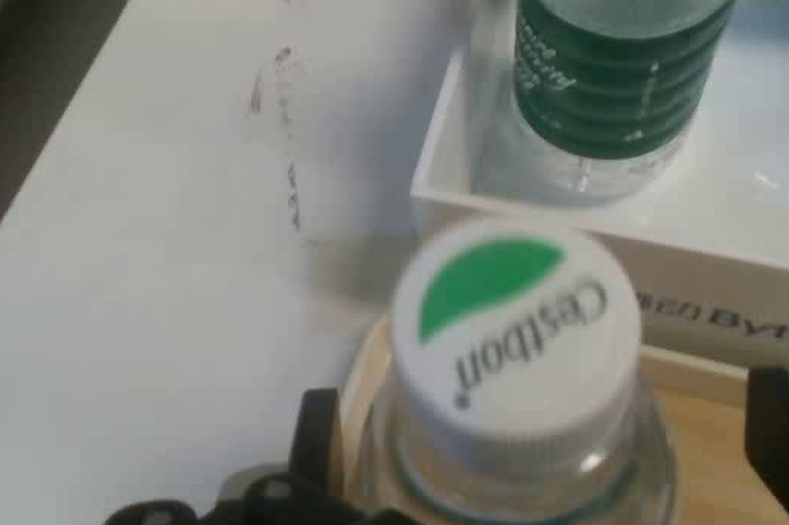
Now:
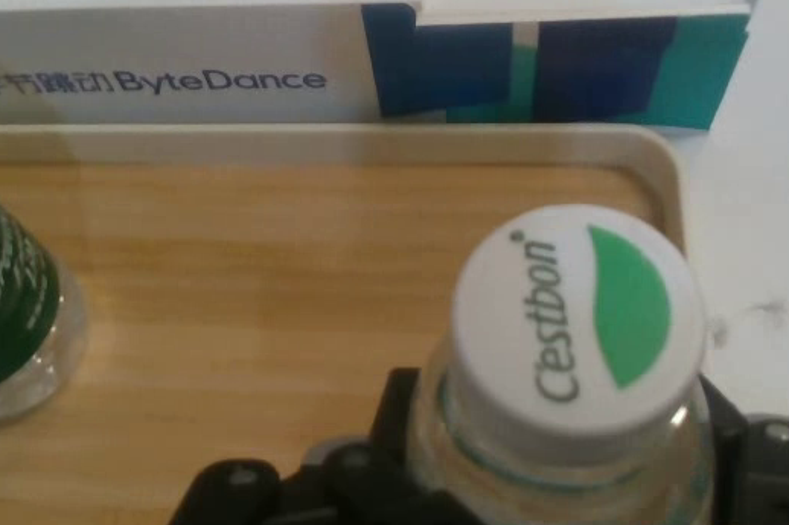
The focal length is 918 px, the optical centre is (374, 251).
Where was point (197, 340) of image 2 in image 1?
out of view
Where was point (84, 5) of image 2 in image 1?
[761, 255]
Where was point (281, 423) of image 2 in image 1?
out of view
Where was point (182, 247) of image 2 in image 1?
[735, 522]
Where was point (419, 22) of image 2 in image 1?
out of view
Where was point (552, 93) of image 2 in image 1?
out of view
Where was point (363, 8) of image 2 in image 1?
out of view
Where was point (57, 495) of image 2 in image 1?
out of view
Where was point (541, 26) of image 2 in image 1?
out of view
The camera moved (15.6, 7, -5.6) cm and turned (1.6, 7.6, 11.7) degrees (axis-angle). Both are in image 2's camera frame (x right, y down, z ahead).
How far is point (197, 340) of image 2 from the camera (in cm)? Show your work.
Match in image 1: out of view, so can't triangulate
Estimated depth ≈ 32.5 cm
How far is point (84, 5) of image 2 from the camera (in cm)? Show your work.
Match in image 1: (761, 255)
Lens distortion: small
With the camera's turn undone = (761, 255) rotated by (-1.6, -7.6, -11.7) degrees = (621, 217)
Parallax in x = 621 − 84 = 537 px
Pixels from centre = 621 − 374 = 247 px
Depth = (focal length × move right − pixels from centre × move ahead) ÷ parallax = (918 × 15.6 − 247 × (-5.6)) ÷ 537 = (14320.8 − (-1383.2)) ÷ 537 = 15704 ÷ 537 = 29.2 cm
